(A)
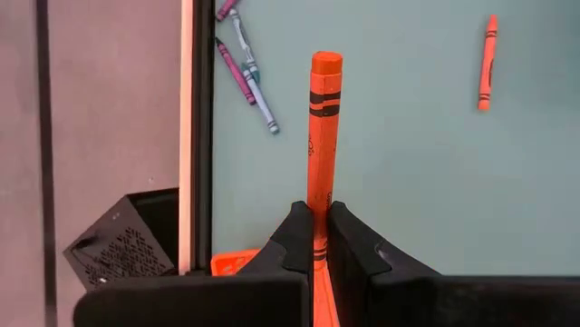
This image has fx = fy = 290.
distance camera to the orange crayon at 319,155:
8.9 cm
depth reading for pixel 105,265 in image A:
68.1 cm
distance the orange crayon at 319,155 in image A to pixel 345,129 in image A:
22.3 cm
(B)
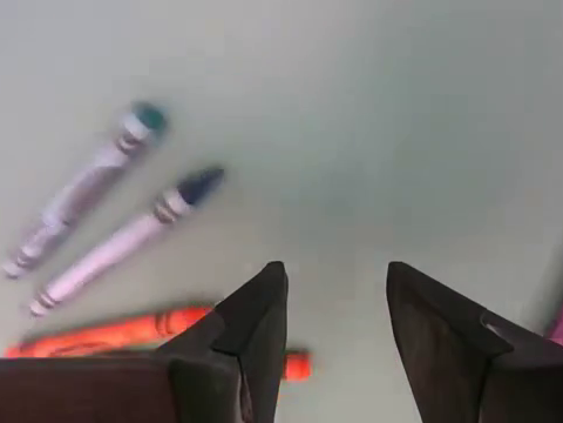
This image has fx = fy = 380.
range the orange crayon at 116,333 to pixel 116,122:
7.3 cm
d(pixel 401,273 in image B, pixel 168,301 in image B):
7.9 cm
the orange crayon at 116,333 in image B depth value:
13.6 cm
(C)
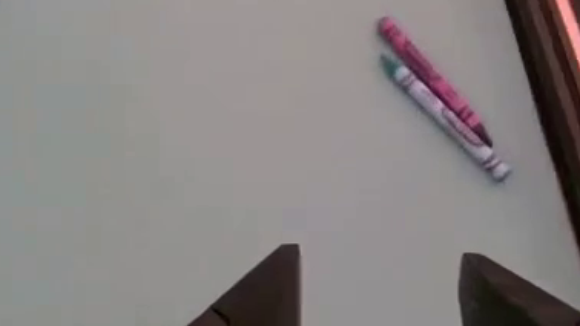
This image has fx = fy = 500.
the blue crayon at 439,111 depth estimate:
25.1 cm
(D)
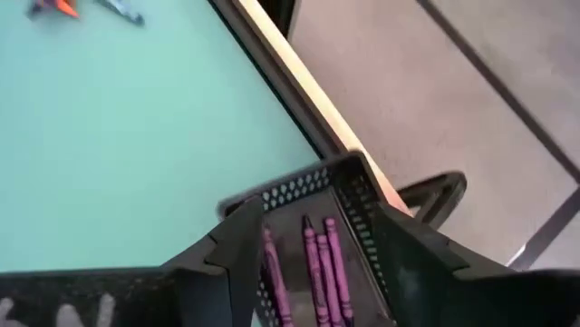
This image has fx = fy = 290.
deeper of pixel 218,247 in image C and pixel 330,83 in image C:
pixel 330,83 in image C
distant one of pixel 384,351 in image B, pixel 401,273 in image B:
pixel 384,351 in image B
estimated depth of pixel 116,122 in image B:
11.2 cm
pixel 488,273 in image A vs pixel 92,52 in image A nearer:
pixel 488,273 in image A
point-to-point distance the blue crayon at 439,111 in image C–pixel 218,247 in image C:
12.9 cm
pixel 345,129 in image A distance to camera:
30.4 cm
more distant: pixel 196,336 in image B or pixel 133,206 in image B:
pixel 133,206 in image B
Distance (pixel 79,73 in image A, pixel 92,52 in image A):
12.6 cm
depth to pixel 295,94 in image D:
27.5 cm
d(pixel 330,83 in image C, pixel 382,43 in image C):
4.1 cm
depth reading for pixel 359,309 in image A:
6.5 cm
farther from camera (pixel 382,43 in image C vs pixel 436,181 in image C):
pixel 382,43 in image C
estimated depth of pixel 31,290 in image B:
13.5 cm
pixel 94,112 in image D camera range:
25.1 cm
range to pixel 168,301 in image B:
13.1 cm
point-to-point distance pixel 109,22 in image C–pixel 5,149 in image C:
8.2 cm
